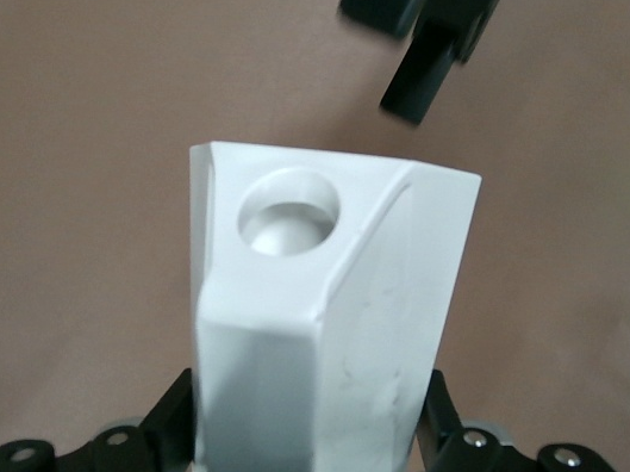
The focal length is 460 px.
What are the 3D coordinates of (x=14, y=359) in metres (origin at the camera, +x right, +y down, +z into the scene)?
(-0.334, 0.138, 0.531)

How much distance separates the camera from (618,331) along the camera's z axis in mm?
610

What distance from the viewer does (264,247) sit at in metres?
0.105

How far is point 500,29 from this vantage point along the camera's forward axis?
1.926 ft

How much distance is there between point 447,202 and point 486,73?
1.775 ft

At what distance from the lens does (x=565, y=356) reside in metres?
0.601

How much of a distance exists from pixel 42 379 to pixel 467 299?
511mm

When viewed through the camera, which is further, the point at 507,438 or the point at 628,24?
the point at 628,24

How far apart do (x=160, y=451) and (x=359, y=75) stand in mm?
521

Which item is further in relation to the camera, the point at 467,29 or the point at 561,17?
the point at 561,17

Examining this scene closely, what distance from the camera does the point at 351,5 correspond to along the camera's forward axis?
212 mm

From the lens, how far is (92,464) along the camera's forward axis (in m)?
0.105

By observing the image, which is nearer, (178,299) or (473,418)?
(178,299)

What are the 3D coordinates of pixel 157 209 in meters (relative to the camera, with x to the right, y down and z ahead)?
(-0.182, -0.031, 0.546)

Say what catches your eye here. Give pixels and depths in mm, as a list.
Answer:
- cup [347, 331]: 108 mm

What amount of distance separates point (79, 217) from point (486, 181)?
49.5 centimetres

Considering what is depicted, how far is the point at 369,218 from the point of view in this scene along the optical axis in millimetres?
102

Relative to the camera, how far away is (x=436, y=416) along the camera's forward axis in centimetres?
12.7
